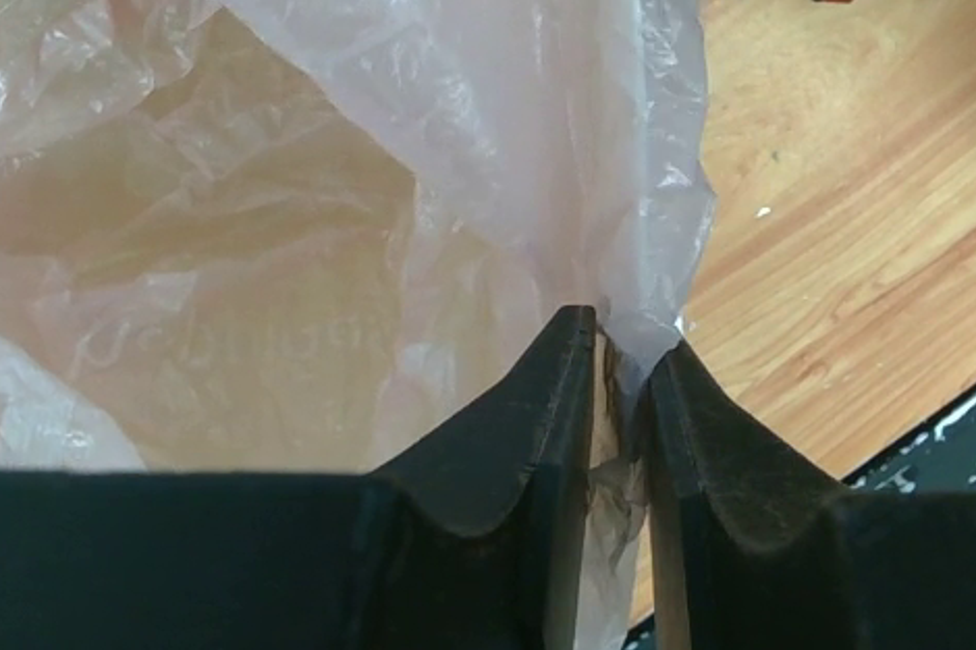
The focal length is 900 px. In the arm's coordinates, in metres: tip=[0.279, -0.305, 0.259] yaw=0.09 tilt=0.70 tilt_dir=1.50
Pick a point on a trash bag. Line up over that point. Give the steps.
Trash bag: at (295, 19)
Spot straight below the gripper: (550, 155)
Offset right in the image ≈ -0.055 m
Offset up in the image ≈ 0.050 m
Image right, in the arm's axes = (cos(yaw), sin(yaw)) = (cos(0.09), sin(0.09)) = (0.996, 0.090)
Image up, in the arm's axes = (-sin(yaw), cos(yaw)) = (-0.090, 0.996)
Move = offset right · image right + offset up · image up = -0.055 · (0.996, 0.090) + 0.050 · (-0.090, 0.996) = (-0.059, 0.045) m
Goal = tip + move = (0.279, -0.305) + (-0.059, 0.045) = (0.220, -0.260) m
Distance to move = √((-0.059)² + 0.045²) = 0.074 m
Lined up already (within 0.02 m)? 0.074 ≥ 0.02, so no
